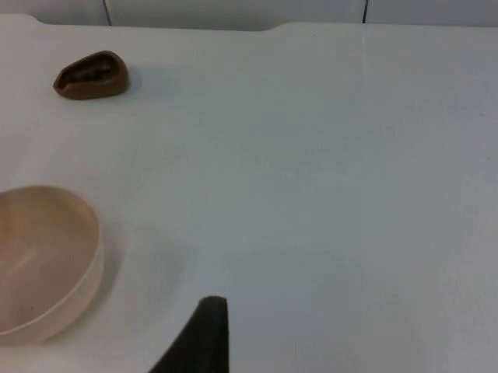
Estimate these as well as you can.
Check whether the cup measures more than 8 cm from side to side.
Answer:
nope
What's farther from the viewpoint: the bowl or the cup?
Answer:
the cup
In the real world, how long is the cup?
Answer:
9.5 cm
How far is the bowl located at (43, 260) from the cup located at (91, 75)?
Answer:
26.6 cm
